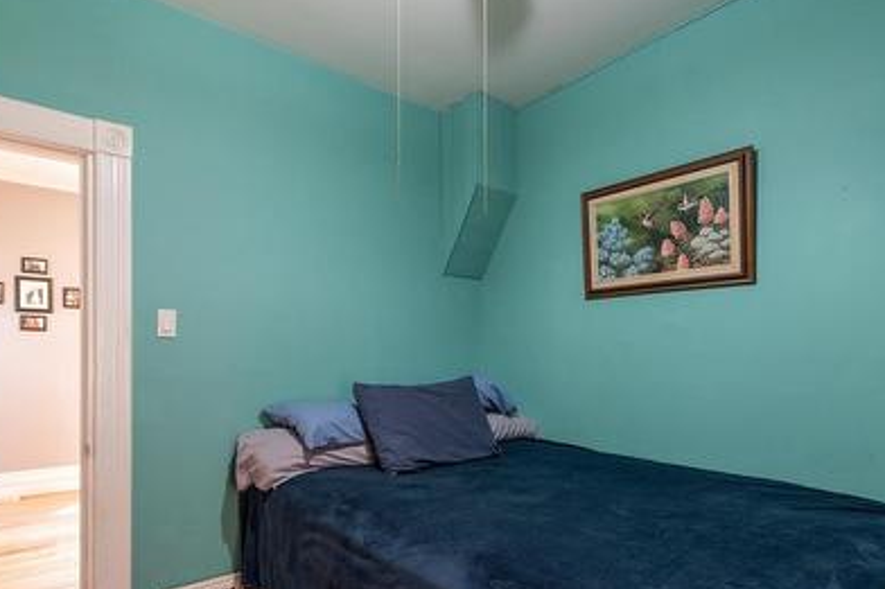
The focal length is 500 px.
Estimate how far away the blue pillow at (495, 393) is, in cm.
267.8
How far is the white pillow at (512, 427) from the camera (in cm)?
257.2
